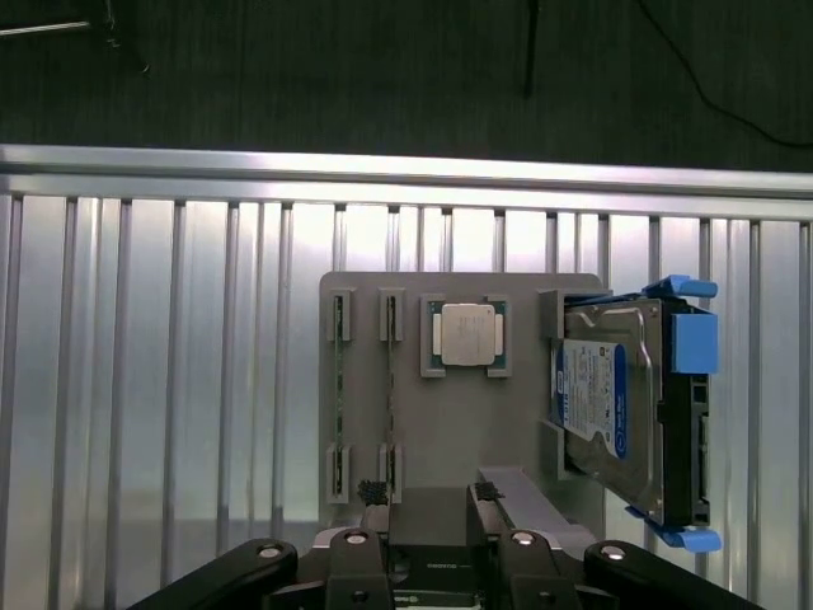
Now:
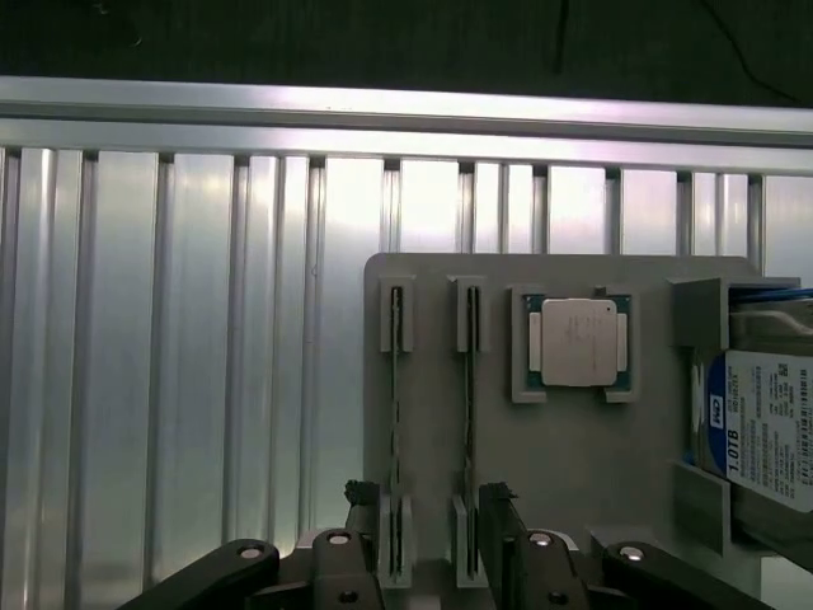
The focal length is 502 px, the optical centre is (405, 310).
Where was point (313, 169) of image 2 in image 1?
[284, 211]
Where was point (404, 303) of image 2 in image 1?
[343, 307]
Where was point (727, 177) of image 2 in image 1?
[583, 215]
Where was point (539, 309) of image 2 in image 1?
[440, 311]
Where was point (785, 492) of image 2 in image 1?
[583, 429]
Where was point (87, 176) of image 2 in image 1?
[123, 216]
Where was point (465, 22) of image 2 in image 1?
[443, 50]
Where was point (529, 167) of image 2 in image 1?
[438, 209]
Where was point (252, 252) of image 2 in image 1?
[240, 271]
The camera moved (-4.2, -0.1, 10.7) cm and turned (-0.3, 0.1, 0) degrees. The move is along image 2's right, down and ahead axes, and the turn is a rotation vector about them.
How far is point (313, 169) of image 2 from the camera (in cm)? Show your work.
Same point in image 1: (284, 211)
Lens distortion: small
Without the rotation = (284, 211) rotated by (0.3, -0.1, 0) degrees = (283, 208)
Disparity in y = 208 - 169 = 39 px
Pixels from centre = 208 - 310 = -102 px
Depth = (focal length * move down - pixels from centre * move ahead) / disparity = (502 * (-0.1) - (-102) * 10.7) / 39 = (-50.2 - (-1091.4)) / 39 = 1041.2 / 39 = 26.7 cm
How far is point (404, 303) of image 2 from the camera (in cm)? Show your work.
Same point in image 1: (343, 307)
Lens distortion: small
Without the rotation = (343, 307) rotated by (0.3, -0.1, 0) degrees = (342, 304)
Disparity in x = 342 - 404 = -62 px
Pixels from centre = 342 - 405 = -63 px
Depth = (focal length * move right - pixels from centre * move ahead) / disparity = (502 * (-4.2) - (-63) * 10.7) / (-62) = (-2108.4 - (-674.1)) / (-62) = -1434.3 / (-62) = 23.1 cm
